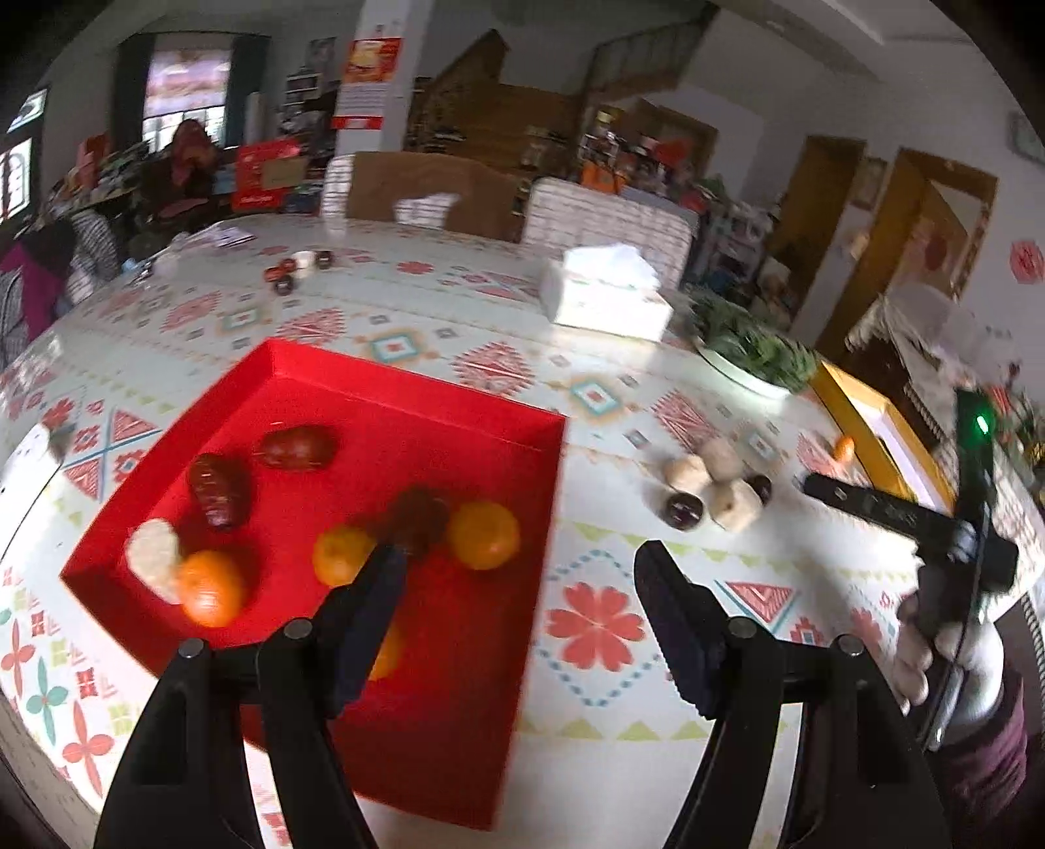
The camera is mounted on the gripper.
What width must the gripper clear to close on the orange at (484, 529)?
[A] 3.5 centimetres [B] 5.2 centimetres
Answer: A
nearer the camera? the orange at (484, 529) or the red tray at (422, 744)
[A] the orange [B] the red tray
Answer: B
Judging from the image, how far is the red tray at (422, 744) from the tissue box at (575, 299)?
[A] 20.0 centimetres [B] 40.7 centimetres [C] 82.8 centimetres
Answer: B
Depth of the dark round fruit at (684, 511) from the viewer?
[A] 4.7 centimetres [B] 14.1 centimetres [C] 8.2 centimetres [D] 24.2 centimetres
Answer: D
